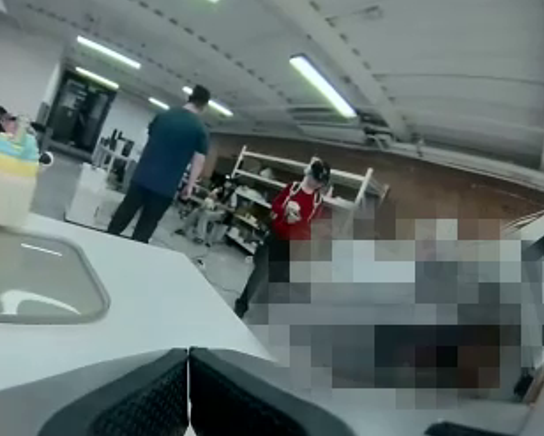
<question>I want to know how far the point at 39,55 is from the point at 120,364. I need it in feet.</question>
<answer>Roughly 19.2 feet</answer>
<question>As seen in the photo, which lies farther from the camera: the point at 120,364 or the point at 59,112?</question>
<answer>The point at 59,112</answer>
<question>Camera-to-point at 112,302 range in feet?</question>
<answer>Roughly 1.1 feet</answer>
